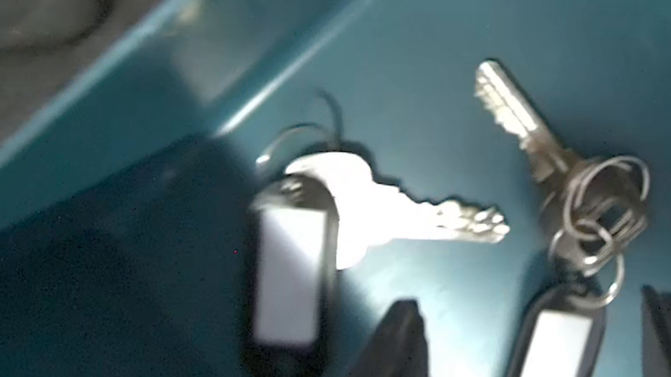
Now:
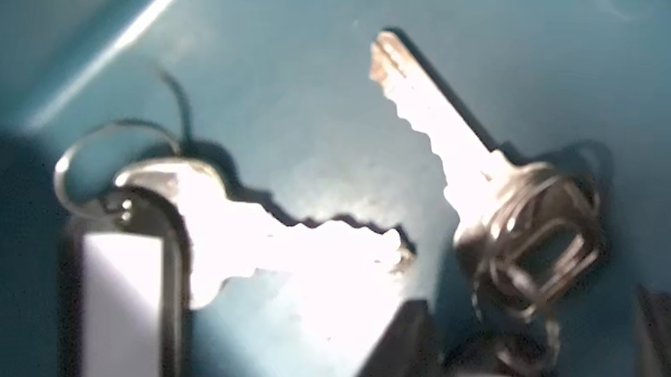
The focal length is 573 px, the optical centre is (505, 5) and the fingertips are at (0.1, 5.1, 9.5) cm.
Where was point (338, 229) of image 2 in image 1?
[451, 207]
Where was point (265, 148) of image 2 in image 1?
[397, 145]
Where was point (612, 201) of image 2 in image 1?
[652, 185]
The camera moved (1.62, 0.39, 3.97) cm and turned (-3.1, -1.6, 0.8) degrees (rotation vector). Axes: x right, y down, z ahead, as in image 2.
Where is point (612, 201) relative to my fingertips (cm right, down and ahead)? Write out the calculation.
In image 1: (652, 185)
Lens distortion: small, but non-square pixels can throw off triangulation
Estimated depth ≈ 10.8 cm
Right of the camera ≈ 2.0 cm
Down from the camera ≈ 3.4 cm
Offset = (right, down, depth) - fingertips = (2.0, 3.4, 10.8) - (0.1, 5.1, 9.5) = (1.9, -1.7, 1.3) cm
Would closing now pinch that exact spot? no
